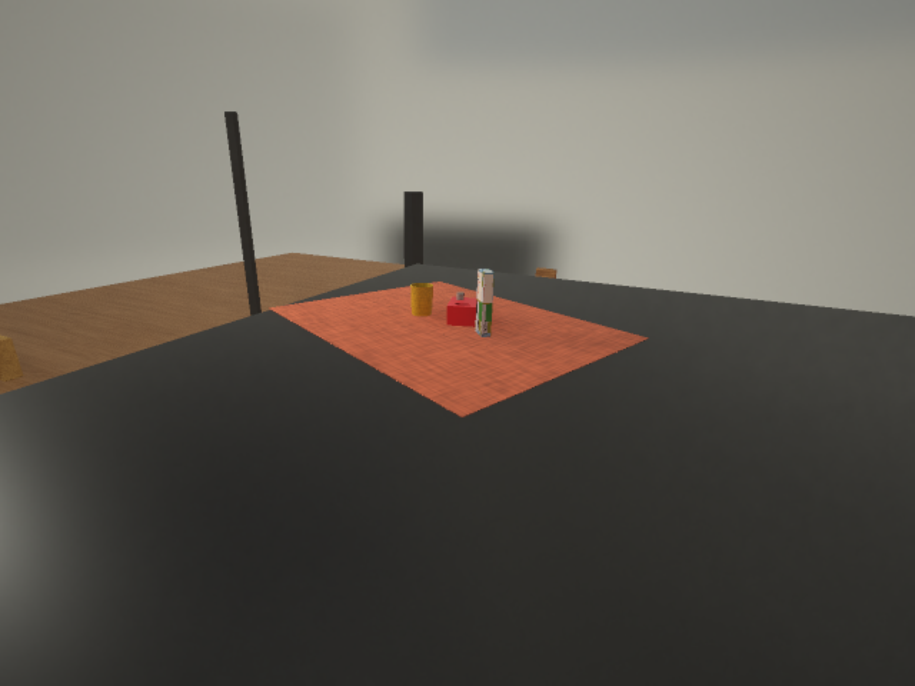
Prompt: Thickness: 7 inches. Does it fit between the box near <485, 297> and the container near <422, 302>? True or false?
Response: False

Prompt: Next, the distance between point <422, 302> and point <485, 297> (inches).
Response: 5

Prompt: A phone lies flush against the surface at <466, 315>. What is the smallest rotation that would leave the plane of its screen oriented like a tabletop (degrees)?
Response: 89

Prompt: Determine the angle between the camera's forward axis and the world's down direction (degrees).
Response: 70

